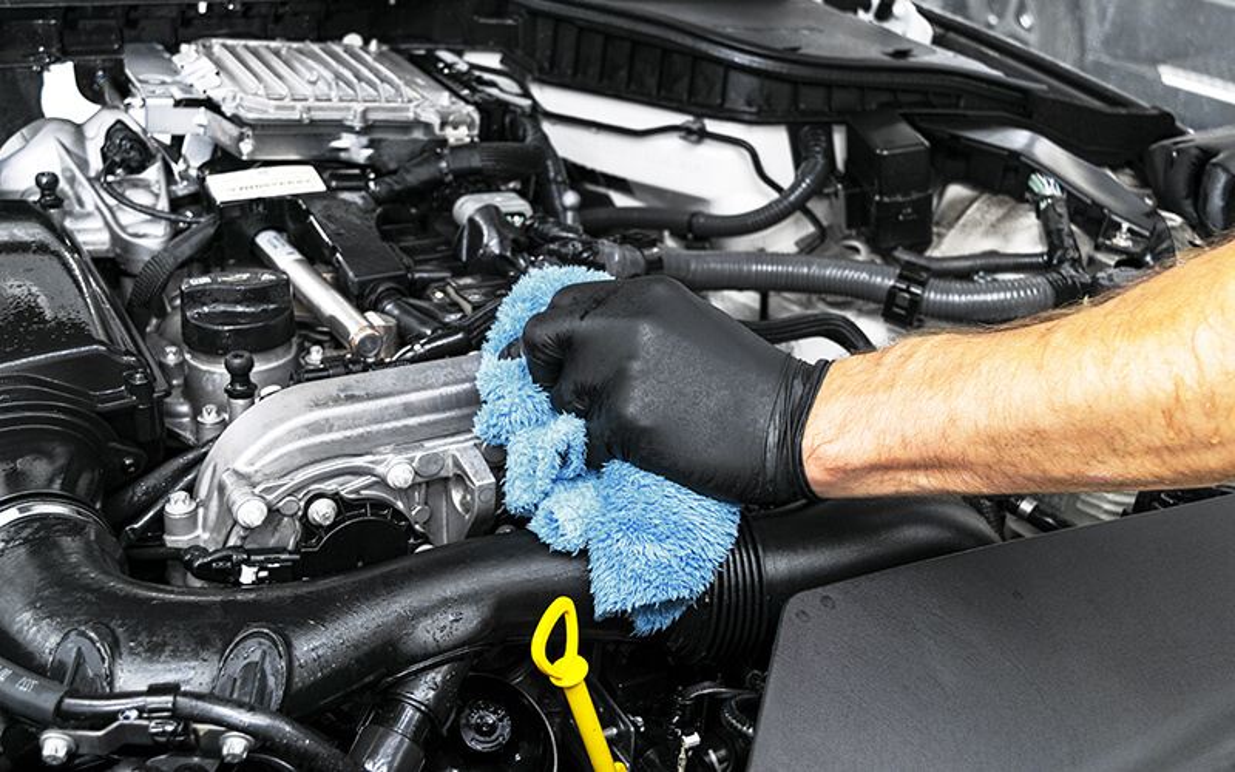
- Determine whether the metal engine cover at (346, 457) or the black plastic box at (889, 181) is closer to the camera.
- the metal engine cover
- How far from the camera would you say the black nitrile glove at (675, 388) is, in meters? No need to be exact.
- about 0.92m
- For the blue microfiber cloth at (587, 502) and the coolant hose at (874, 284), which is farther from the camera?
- the coolant hose
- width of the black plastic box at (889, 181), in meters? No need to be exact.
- about 0.06m
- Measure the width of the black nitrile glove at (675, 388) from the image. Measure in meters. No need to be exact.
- about 0.09m
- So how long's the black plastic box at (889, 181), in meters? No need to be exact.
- about 0.10m
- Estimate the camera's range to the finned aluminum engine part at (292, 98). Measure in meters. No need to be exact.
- about 1.21m
